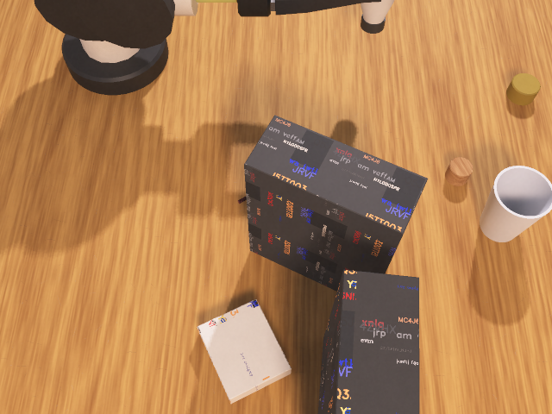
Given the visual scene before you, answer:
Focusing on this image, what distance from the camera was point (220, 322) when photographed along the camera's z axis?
650 mm

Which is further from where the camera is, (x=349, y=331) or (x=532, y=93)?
(x=532, y=93)

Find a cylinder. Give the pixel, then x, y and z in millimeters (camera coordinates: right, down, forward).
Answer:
(459,172), at (227, -43, 744)

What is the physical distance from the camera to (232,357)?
0.633 metres

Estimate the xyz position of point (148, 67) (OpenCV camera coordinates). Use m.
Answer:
(-0.171, -0.187, 0.807)

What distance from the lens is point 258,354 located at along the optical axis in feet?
2.080

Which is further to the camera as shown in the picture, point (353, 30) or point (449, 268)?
point (353, 30)

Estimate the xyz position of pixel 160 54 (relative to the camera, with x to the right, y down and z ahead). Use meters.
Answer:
(-0.157, -0.208, 0.818)

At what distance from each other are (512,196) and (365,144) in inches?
7.63

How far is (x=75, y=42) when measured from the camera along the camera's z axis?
82.2 centimetres

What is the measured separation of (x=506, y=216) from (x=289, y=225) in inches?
9.71

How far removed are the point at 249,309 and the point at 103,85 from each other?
0.370 meters

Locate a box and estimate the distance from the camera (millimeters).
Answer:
[244, 350], 636 millimeters

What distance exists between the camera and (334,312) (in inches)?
21.38

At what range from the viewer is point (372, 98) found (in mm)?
826

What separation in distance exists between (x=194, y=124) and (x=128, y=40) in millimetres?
141

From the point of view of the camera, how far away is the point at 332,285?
68.7 cm

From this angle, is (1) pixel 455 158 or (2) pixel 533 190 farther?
(1) pixel 455 158

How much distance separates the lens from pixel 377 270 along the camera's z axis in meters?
0.597
